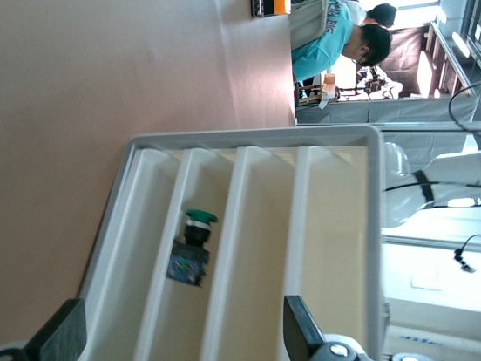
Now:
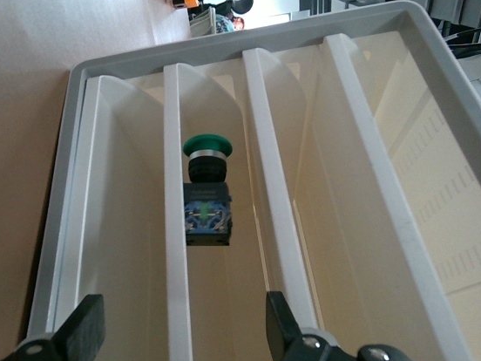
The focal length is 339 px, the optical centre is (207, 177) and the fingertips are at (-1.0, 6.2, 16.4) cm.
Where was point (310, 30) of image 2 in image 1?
[290, 140]
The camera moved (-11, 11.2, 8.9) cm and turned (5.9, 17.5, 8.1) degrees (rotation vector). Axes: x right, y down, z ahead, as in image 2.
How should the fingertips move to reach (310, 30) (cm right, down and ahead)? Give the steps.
Match in image 1: (290, 140)
Lens distortion: small
With the camera's turn undone = (290, 140) rotated by (-5.9, -17.5, -8.1) degrees = (181, 172)
Disparity in y = 172 - 30 = 142 px
Pixels from centre = 172 - 177 = -5 px
Depth = (focal length * move down - pixels from centre * move ahead) / disparity = (339 * 11.2 - (-5) * 8.9) / 142 = (3796.8 - (-44.5)) / 142 = 3841.3 / 142 = 27.1 cm
Right of the camera = (x - centre x) * depth / focal length = (310 - 207) * 27.1 / 339 = 8.2 cm
Down from the camera = (y - centre y) * depth / focal length = (30 - 177) * 27.1 / 339 = -11.8 cm
From the fingertips = (right, down, depth) - fingertips = (8.2, -11.8, 27.1) - (-1.0, 6.2, 16.4) = (9.2, -18.0, 10.7) cm
Between the fingers? no
